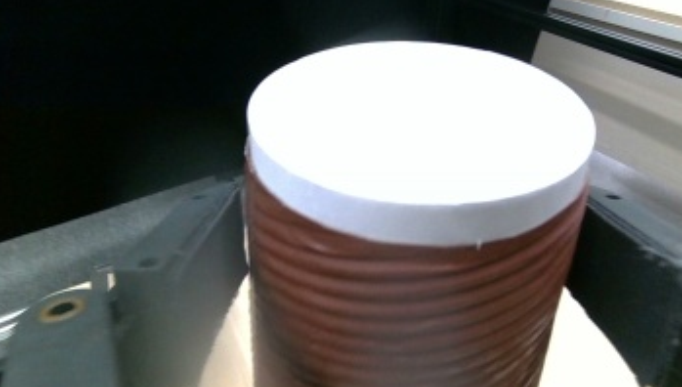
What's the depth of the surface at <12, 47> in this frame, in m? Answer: 0.99 meters.
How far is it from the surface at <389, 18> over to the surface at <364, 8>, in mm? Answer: 97 millimeters.
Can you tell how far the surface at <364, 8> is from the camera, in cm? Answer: 129 centimeters.
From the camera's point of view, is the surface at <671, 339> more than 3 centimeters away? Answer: Yes.
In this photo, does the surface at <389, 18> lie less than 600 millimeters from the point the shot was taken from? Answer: No.
